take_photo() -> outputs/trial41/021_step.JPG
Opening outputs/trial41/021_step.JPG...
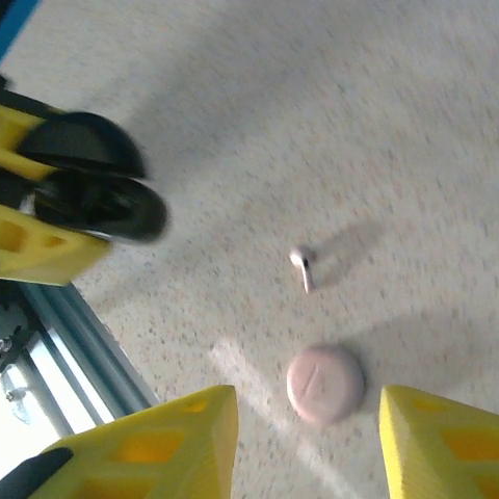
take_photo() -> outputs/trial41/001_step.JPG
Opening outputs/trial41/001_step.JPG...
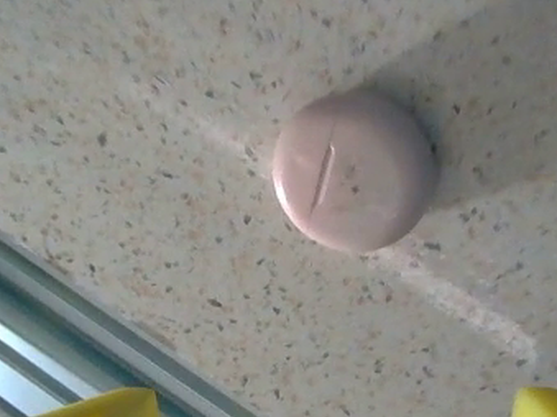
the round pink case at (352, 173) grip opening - 2 in
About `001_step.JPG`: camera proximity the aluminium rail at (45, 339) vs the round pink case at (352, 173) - The round pink case
